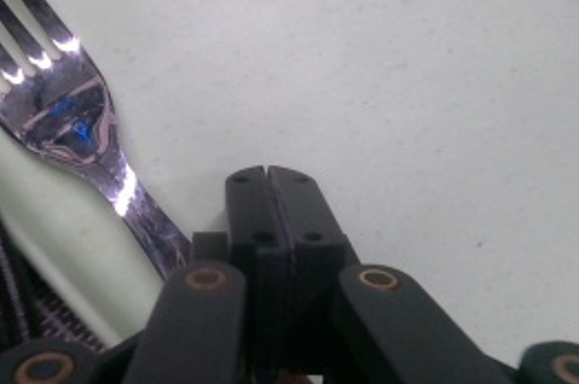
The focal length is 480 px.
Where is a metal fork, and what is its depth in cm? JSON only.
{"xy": [51, 107], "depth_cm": 10.4}
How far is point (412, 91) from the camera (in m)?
0.116
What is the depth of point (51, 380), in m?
0.061
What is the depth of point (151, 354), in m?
0.063
